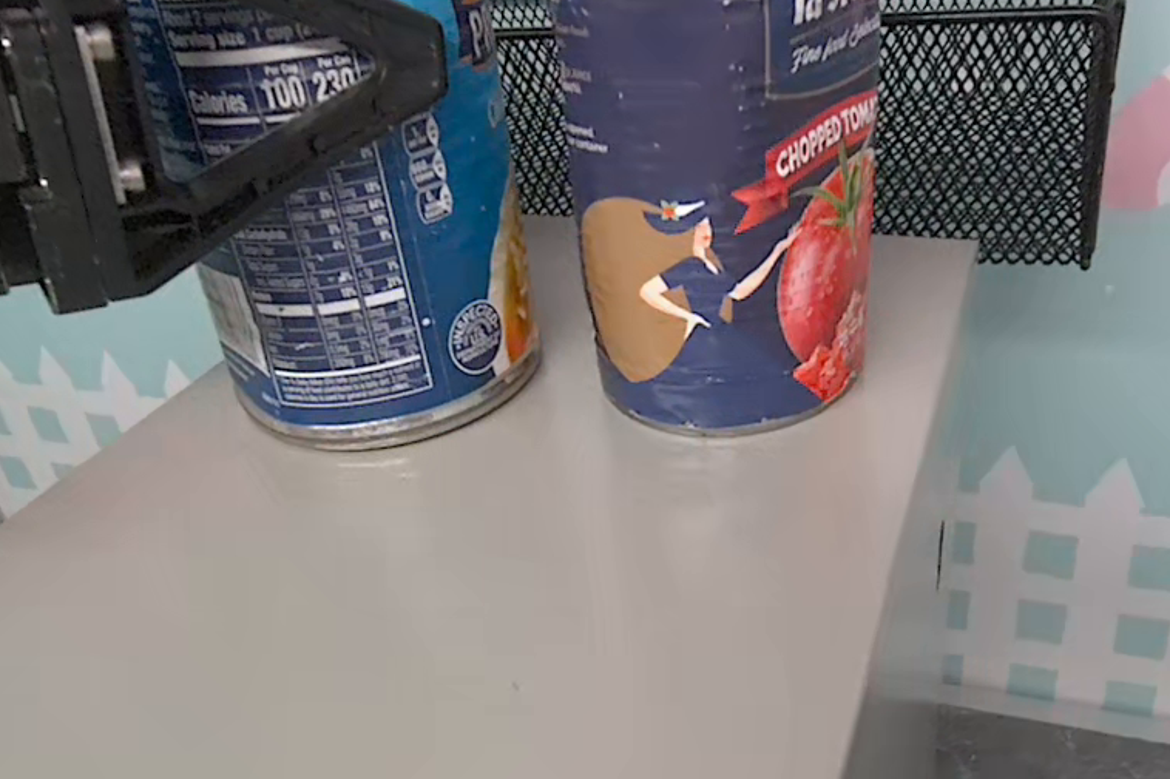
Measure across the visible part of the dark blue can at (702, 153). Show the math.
True span ≈ 7.0 cm
Opposite edges: (569, 161), (874, 144)
Span in pixels = √((874 − 569)² + (161 − 144)²) = 305 px
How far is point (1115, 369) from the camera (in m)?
0.558
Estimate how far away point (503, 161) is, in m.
0.265
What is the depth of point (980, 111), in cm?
33.9
